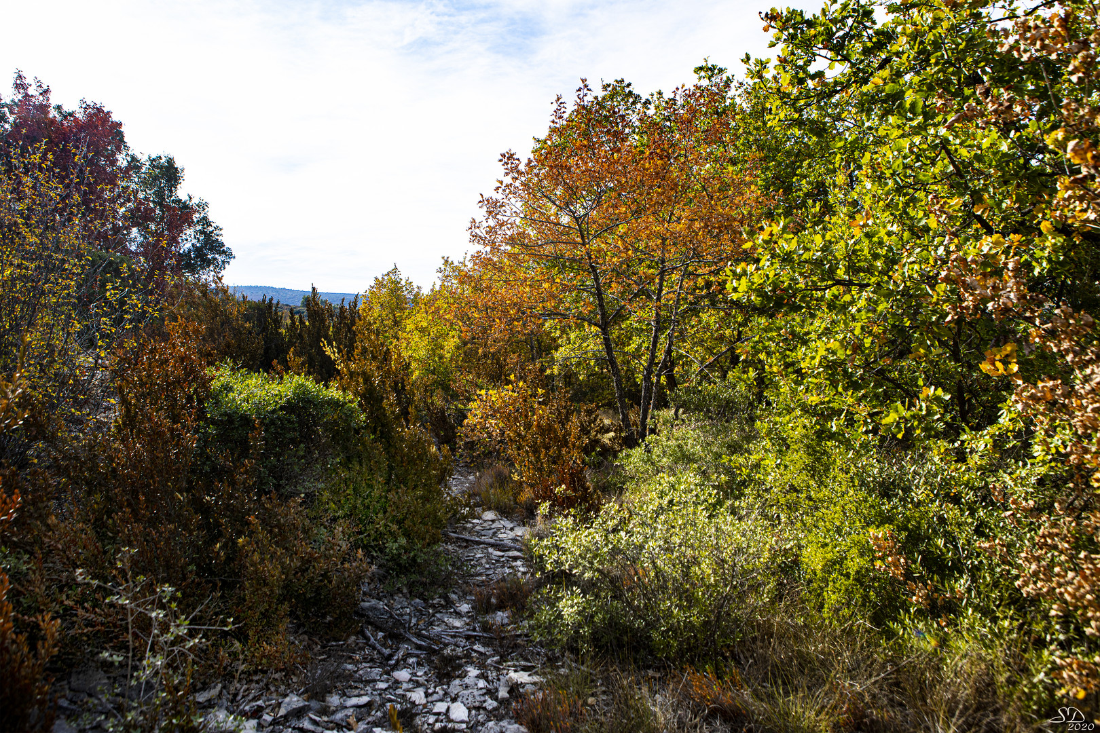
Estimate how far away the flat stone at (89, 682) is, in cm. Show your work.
Edges: (69, 682), (109, 682)
Real span ≈ 21.7 cm
Span in pixels = 109 - 69 = 40 px
Focal length ≈ 480 px
Distance = focal length × real span / span in pixels = 480 × 21.7 / 40 = 260.4 cm
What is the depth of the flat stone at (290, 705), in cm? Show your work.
Edges: (280, 705), (309, 705)
Real span ≈ 17.1 cm
Span in pixels = 309 - 280 = 29 px
Distance = focal length × real span / span in pixels = 480 × 17.1 / 29 = 283.0 cm
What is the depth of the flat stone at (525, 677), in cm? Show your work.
Edges: (506, 678), (543, 679)
Real span ≈ 24.8 cm
Span in pixels = √((543 - 506)² + (679 - 678)²) = 37 px
Distance = focal length × real span / span in pixels = 480 × 24.8 / 37 = 321.7 cm
